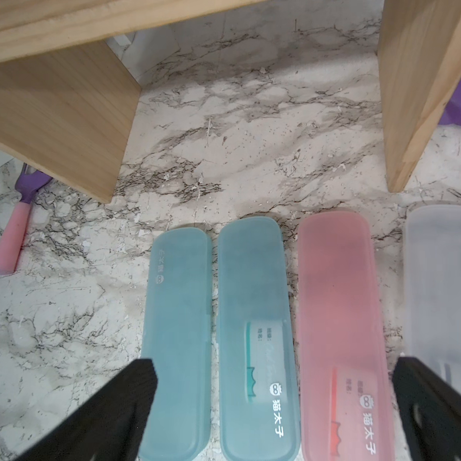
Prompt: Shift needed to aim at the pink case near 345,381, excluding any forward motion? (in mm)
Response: Right 68mm, then down 126mm.

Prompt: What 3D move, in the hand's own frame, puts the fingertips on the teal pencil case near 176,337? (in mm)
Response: Left 98mm, then down 133mm, then forward 136mm.

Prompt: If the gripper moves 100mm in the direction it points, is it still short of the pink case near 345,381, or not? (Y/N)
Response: N.

